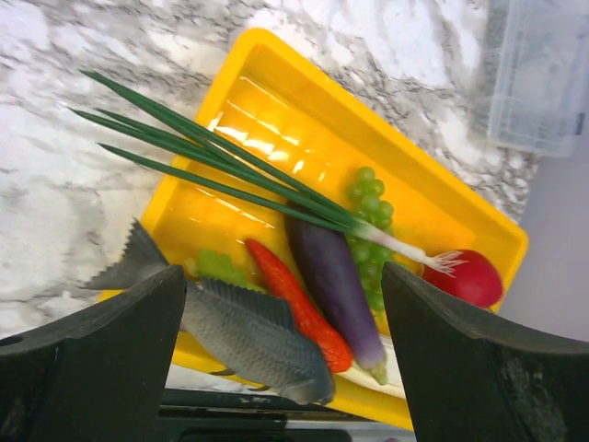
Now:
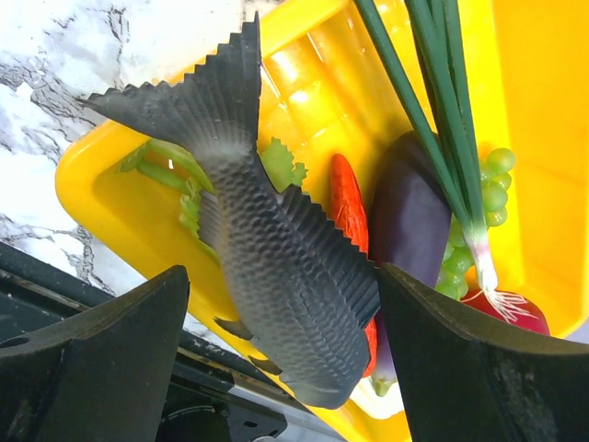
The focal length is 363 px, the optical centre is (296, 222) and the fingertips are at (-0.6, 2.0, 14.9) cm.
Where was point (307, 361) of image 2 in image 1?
[273, 370]
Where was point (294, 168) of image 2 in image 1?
[219, 259]
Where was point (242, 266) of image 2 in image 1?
[202, 332]
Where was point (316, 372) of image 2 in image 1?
[283, 374]
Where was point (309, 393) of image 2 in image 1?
[296, 392]
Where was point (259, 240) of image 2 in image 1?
[201, 314]
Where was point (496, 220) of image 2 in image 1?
[386, 213]
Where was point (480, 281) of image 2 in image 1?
[408, 257]
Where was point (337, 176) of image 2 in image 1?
[252, 251]
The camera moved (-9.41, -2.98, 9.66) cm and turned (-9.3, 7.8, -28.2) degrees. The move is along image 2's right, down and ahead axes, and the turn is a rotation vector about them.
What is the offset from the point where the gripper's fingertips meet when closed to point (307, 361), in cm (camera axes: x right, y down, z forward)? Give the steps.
In image 1: (273, 370)
Lens distortion: small
Corrected for the turn = (273, 370) rotated by (9.3, -7.8, 28.2) degrees = (174, 271)
Shift in x = 174 - 307 = -133 px
Pixels from centre = 174 - 296 = -122 px
Depth = (focal length * move right - pixels from centre * move ahead) / shift = (363 * (-9.41) - (-122) * 9.66) / (-133) = (-3415.83 - (-1178.52)) / (-133) = -2237.31 / (-133) = 16.8 cm
Right of the camera = (x - centre x) * depth / focal length = (307 - 296) * 16.8 / 363 = 0.5 cm
Down from the camera = (y - centre y) * depth / focal length = (361 - 222) * 16.8 / 363 = 6.4 cm
Offset = (right, down, depth) - fingertips = (0.5, 6.4, 16.8) - (-0.6, 2.0, 14.9) = (1.1, 4.4, 1.9) cm
Between the fingers? no
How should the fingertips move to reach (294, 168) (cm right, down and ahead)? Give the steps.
In image 1: (219, 259)
Lens distortion: small
Corrected for the turn = (219, 259) rotated by (9.3, -7.8, 28.2) degrees = (173, 147)
Shift in x = 173 - 294 = -121 px
Pixels from centre = 173 - 296 = -123 px
Depth = (focal length * move right - pixels from centre * move ahead) / shift = (363 * (-9.41) - (-123) * 9.66) / (-121) = (-3415.83 - (-1188.18)) / (-121) = -2227.65 / (-121) = 18.4 cm
Right of the camera = (x - centre x) * depth / focal length = (294 - 296) * 18.4 / 363 = -0.1 cm
Down from the camera = (y - centre y) * depth / focal length = (168 - 222) * 18.4 / 363 = -2.7 cm
Offset = (right, down, depth) - fingertips = (-0.1, -2.7, 18.4) - (-0.6, 2.0, 14.9) = (0.5, -4.7, 3.5) cm
Between the fingers? no
